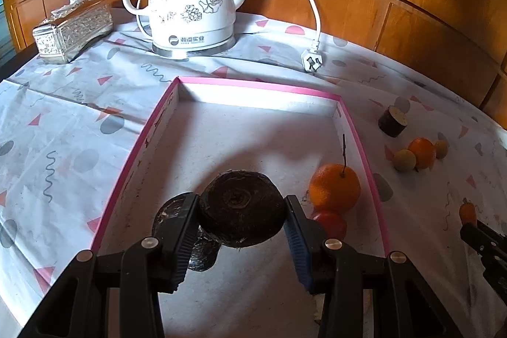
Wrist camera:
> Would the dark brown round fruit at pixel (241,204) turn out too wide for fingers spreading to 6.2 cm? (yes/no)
No.
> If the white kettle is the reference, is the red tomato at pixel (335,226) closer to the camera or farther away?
Closer.
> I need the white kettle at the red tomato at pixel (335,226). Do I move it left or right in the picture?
Right.
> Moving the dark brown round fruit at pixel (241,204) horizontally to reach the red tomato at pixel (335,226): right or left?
Right.
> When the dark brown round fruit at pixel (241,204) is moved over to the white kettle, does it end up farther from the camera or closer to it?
Farther.
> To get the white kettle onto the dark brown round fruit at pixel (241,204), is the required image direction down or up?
Down.
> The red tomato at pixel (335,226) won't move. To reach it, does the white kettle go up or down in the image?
Down.
